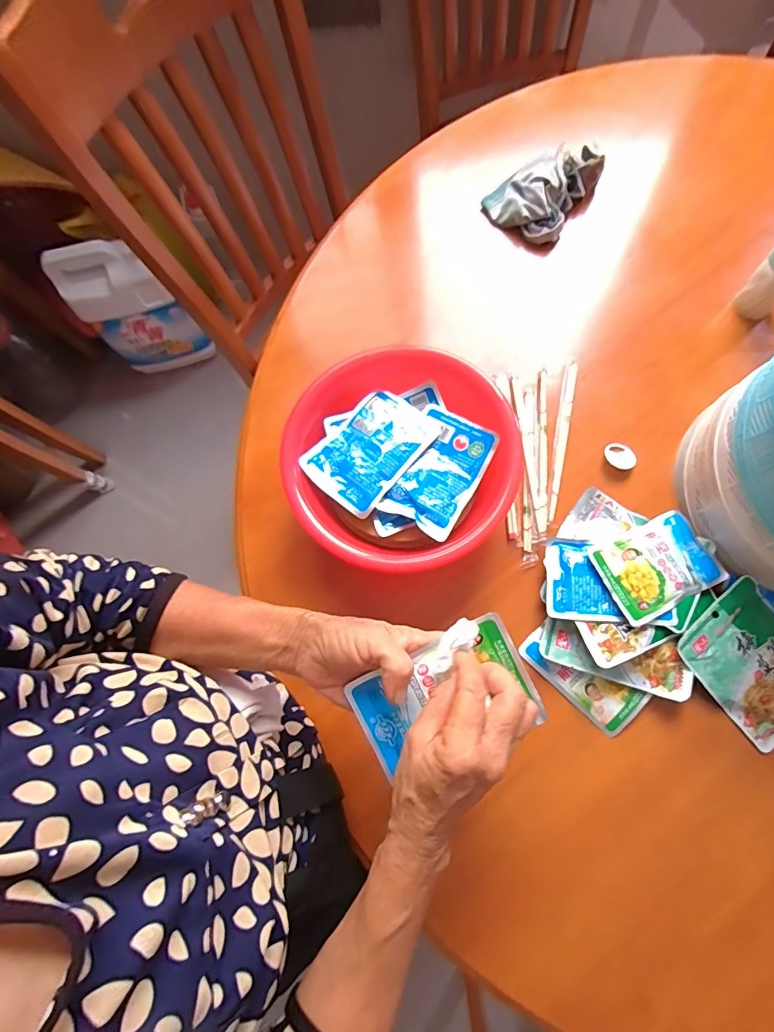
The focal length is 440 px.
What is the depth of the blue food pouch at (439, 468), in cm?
45.5
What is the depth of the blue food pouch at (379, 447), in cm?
45.6
